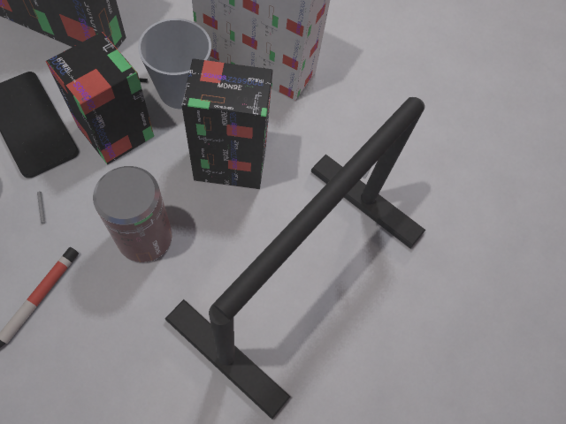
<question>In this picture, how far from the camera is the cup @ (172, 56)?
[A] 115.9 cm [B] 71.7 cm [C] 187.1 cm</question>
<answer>[B] 71.7 cm</answer>
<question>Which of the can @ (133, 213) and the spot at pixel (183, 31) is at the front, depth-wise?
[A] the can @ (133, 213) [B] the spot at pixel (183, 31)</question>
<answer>[A] the can @ (133, 213)</answer>
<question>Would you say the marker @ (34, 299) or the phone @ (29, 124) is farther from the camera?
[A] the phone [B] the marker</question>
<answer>[A] the phone</answer>
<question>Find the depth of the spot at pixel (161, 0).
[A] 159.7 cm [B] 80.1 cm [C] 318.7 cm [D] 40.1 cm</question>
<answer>[B] 80.1 cm</answer>
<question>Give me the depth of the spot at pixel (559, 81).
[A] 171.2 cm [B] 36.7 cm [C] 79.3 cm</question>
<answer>[C] 79.3 cm</answer>
